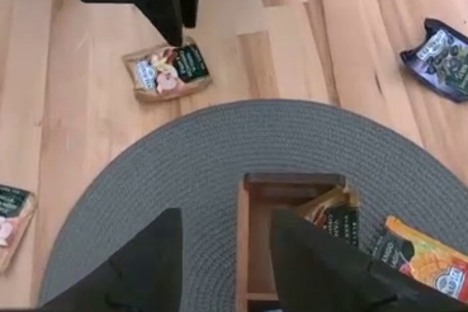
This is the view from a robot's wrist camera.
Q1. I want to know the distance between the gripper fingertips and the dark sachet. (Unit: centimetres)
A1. 36.1 cm

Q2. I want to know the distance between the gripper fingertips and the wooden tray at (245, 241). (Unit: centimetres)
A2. 18.7 cm

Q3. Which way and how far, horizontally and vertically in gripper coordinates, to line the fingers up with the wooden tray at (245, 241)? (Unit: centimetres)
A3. 2.7 cm right / 10.2 cm down

